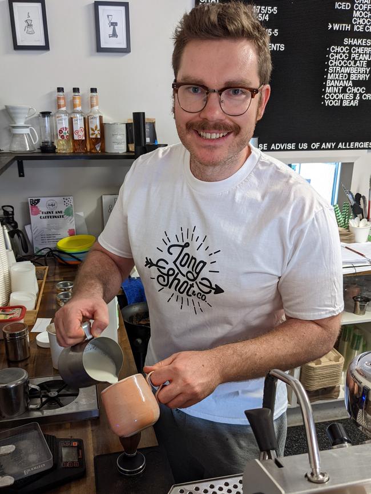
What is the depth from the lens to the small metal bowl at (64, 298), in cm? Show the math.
Opposite edges: (61, 292), (61, 307)
Physical size across the line of sight ≈ 5.7 cm
Apparent size = 307 - 292 = 15 px
Focal length ≈ 420 px
Depth = focal length · physical size / apparent size = 420 · 5.7 / 15 = 159.6 cm
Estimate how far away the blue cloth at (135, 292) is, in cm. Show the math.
Opposite edges: (129, 276), (135, 303)
Physical size across the line of sight ≈ 13.5 cm
Apparent size = √((135 - 129)² + (303 - 276)²) = 28 px
Depth = focal length · physical size / apparent size = 420 · 13.5 / 28 = 202.5 cm
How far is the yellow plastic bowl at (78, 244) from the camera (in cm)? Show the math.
Opposite edges: (56, 245), (94, 241)
Physical size across the line of sight ≈ 20.3 cm
Apparent size = √((94 - 56)² + (245 - 241)²) = 38 px
Depth = focal length · physical size / apparent size = 420 · 20.3 / 38 = 224.4 cm
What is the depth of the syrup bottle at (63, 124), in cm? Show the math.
Opposite edges: (59, 87), (64, 153)
Physical size across the line of sight ≈ 32.8 cm
Apparent size = √((64 - 59)² + (153 - 87)²) = 66 px
Depth = focal length · physical size / apparent size = 420 · 32.8 / 66 = 208.7 cm
